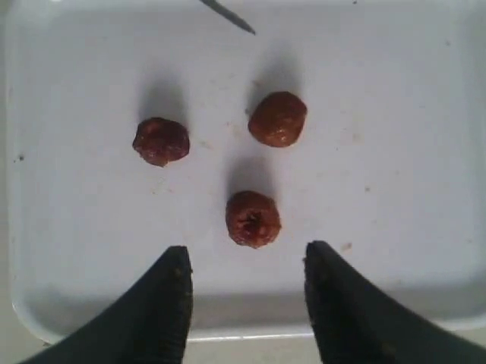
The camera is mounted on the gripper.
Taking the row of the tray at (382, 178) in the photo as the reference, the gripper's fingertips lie below it.
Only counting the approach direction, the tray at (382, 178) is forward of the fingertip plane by 0.086 meters.
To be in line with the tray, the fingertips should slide 0.075 meters to the right.
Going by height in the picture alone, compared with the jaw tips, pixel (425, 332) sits lower.
